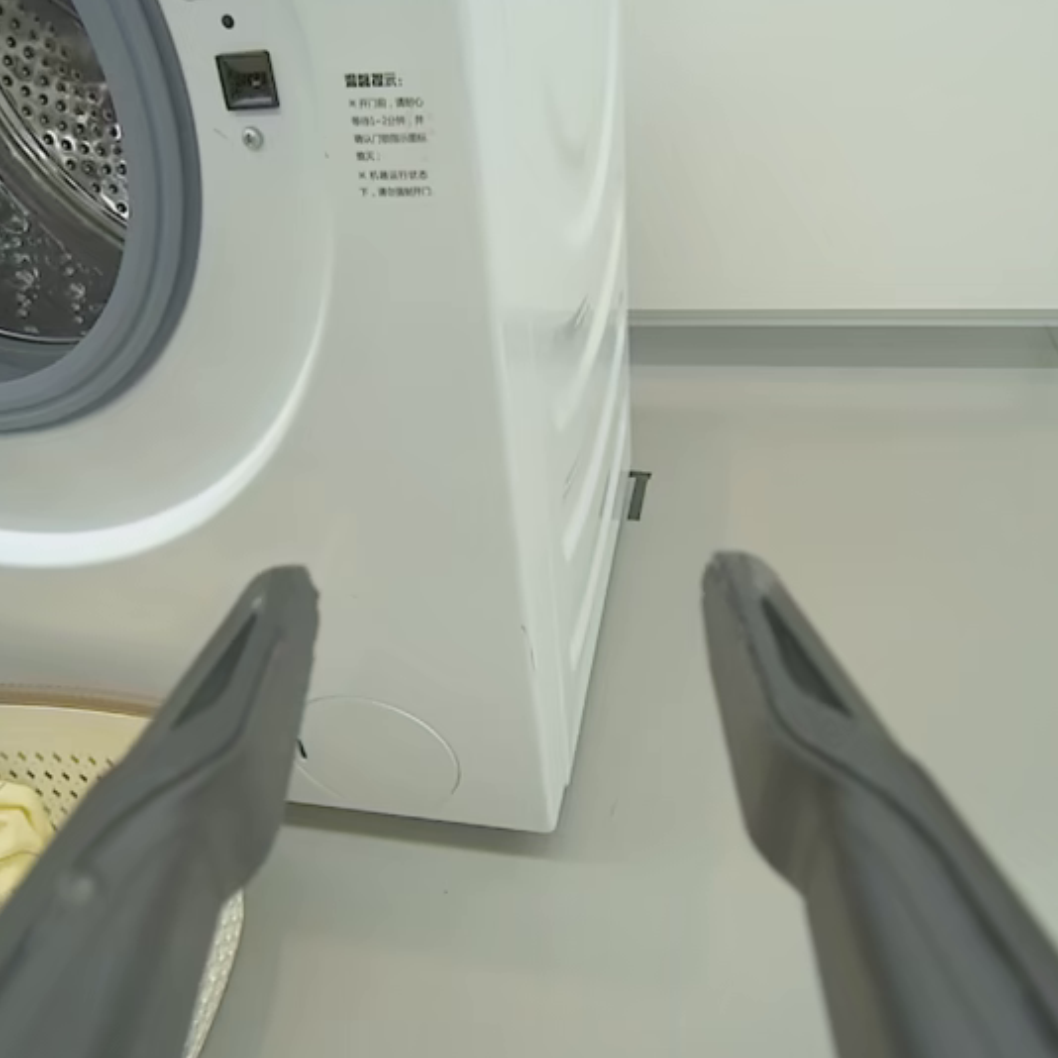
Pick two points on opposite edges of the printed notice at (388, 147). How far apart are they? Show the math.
Real size: about 4.5 cm
Edge pixels: (386, 73), (391, 200)
Size in pixels = sqrt((391 - 386)^2 + (200 - 73)^2) = 127 px
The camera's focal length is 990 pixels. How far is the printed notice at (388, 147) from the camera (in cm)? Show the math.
Distance = focal length * real size / size in pixels = 990 * 4.5 / 127 = 35.1 cm
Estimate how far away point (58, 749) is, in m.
0.585
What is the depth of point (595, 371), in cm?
65.9
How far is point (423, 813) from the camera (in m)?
0.596
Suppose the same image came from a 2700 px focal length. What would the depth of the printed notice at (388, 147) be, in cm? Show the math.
Distance = focal length * real size / size in pixels = 2700 * 4.5 / 127 = 95.7 cm
